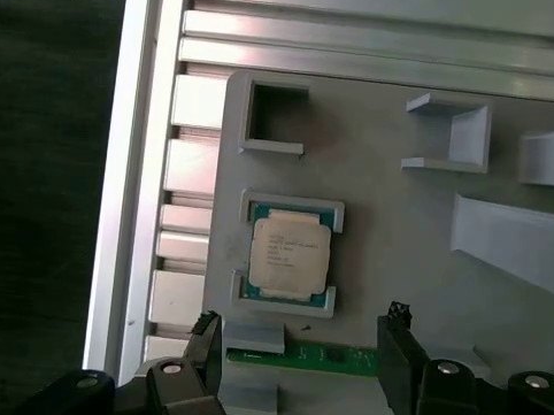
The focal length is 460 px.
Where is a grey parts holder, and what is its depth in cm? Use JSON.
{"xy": [464, 138], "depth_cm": 24.9}
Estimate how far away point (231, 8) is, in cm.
28.1
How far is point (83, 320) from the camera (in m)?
1.10
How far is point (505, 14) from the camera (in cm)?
27.5
